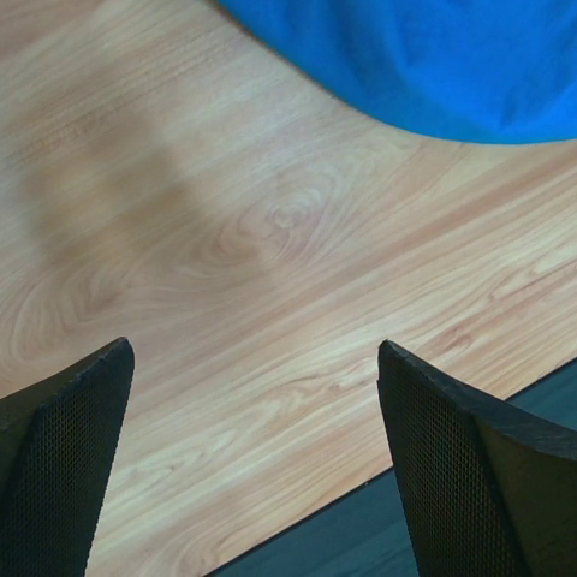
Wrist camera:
Input: fingers to the blue cloth at (477, 71) how far
[centimeters] Leave out the unit.
Output: 12.6
